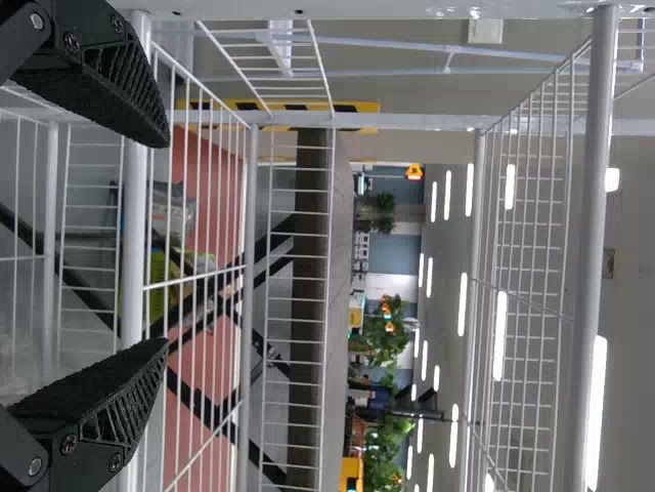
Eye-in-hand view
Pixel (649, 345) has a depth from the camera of 2112 mm.
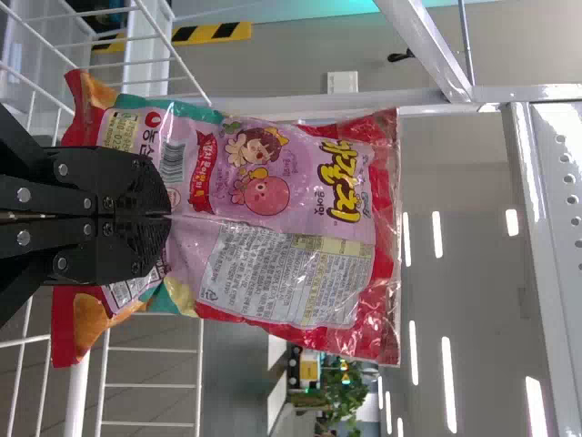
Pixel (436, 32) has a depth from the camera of 215 mm.
